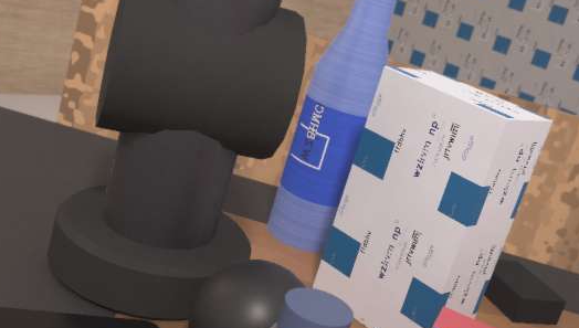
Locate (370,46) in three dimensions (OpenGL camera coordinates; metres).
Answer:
(0.060, 0.087, -0.546)

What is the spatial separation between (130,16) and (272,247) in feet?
0.794

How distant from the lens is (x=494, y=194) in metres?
0.448

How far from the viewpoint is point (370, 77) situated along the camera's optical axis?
1.795 ft

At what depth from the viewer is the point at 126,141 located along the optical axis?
436 millimetres

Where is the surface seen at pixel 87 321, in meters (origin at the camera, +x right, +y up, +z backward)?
(-0.106, -0.083, -0.399)

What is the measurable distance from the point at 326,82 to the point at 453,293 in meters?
0.183

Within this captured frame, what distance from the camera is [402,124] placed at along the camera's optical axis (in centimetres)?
46.9

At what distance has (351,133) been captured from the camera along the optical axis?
0.557m

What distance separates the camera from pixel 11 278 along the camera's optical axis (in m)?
0.435

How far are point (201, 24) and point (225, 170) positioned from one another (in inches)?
3.60

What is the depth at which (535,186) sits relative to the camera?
103.0 centimetres

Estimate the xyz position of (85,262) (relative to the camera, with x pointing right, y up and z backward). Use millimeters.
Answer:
(-114, -55, -425)

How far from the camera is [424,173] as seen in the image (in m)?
0.459

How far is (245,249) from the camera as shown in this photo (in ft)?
1.553
